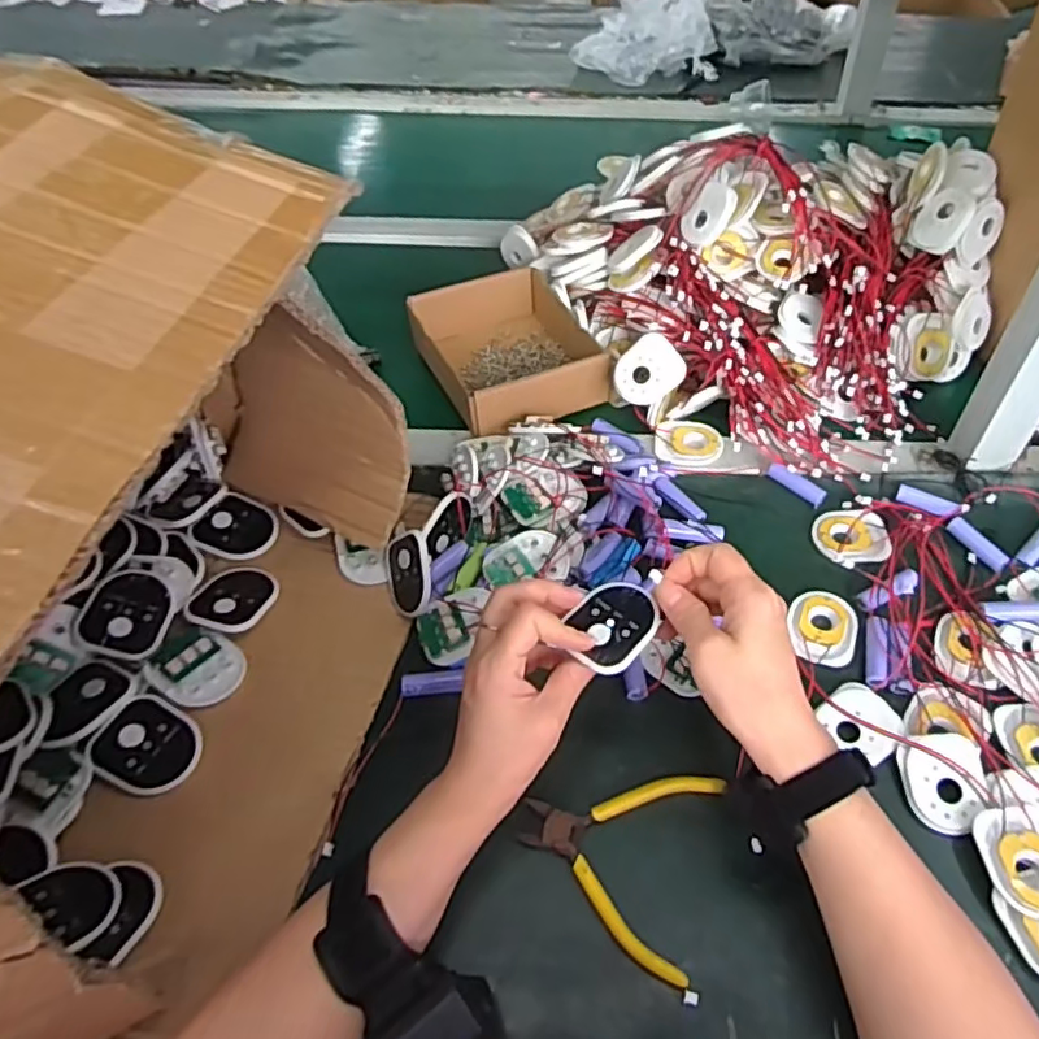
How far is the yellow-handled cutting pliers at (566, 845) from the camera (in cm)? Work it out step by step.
Edges: (689, 774), (688, 1005)
Real span parallel to the image plane: about 13.5 cm
Span in pixels = sqrt((689 - 688)^2 + (1005 - 774)^2) = 231 px
Focal length: about 750 px
Depth = focal length * real span / span in pixels = 750 * 13.5 / 231 = 43.8 cm
